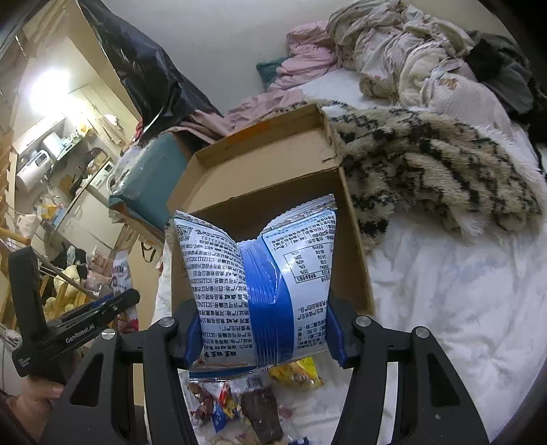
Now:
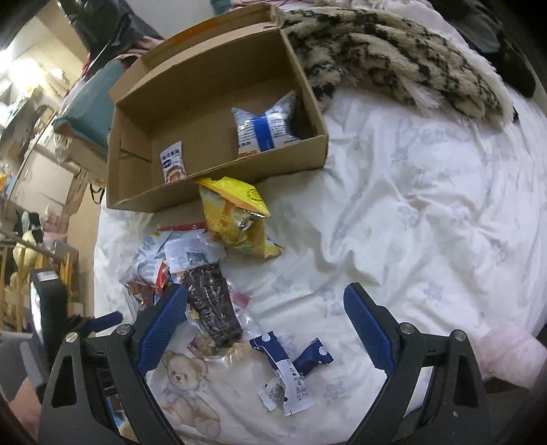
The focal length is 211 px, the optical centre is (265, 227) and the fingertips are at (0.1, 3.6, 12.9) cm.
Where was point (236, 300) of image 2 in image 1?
[282, 412]
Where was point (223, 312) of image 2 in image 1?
[271, 422]
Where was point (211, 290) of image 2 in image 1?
[263, 407]
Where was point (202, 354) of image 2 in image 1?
[247, 443]
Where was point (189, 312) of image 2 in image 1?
[243, 419]
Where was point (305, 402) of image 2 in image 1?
out of view
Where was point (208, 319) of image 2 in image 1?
[257, 426]
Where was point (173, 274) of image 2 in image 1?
[234, 393]
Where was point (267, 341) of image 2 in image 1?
[301, 444]
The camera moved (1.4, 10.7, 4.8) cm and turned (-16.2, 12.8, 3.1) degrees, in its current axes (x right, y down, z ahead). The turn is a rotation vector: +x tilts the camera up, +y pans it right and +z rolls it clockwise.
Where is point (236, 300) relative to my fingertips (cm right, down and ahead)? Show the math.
Same point in image 1: (282, 412)
Lens distortion: too large to triangulate
Estimated depth ~ 22.3 cm
Right of the camera ~ -3.2 cm
Down from the camera ~ 8.0 cm
Offset = (right, down, depth) - fingertips = (-3.2, 8.0, 22.3) - (0.1, 3.6, 12.9) = (-3.3, 4.4, 9.4) cm
If I closed now, would that point be between the fingertips? no
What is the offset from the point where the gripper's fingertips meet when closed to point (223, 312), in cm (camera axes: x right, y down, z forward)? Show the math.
Same point in image 1: (271, 422)
Lens distortion: too large to triangulate
Estimated depth ~ 20.4 cm
Right of the camera ~ -4.3 cm
Down from the camera ~ 8.8 cm
Offset = (right, down, depth) - fingertips = (-4.3, 8.8, 20.4) - (0.1, 3.6, 12.9) = (-4.4, 5.2, 7.5) cm
If I closed now, would that point be between the fingertips? no
